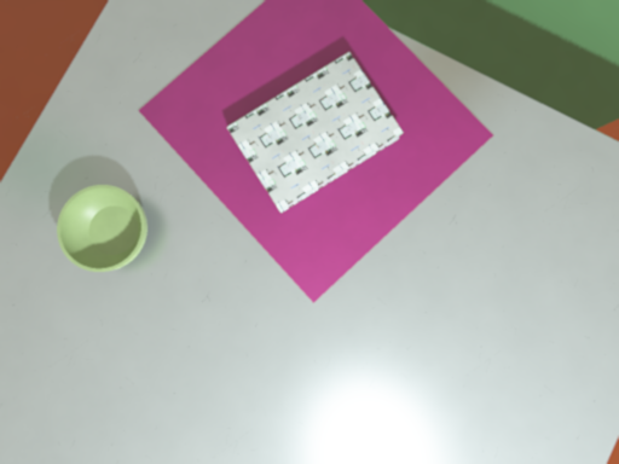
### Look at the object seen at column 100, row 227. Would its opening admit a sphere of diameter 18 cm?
No.

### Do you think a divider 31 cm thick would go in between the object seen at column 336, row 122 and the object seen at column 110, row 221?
No.

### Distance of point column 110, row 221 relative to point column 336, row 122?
37 cm.

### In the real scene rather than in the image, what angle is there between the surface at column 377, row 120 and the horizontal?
0 degrees.

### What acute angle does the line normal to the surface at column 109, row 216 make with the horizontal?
90 degrees.

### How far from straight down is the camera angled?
5 degrees.

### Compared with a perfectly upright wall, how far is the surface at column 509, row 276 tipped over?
90 degrees.

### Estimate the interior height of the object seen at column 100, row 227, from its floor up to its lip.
4 cm.

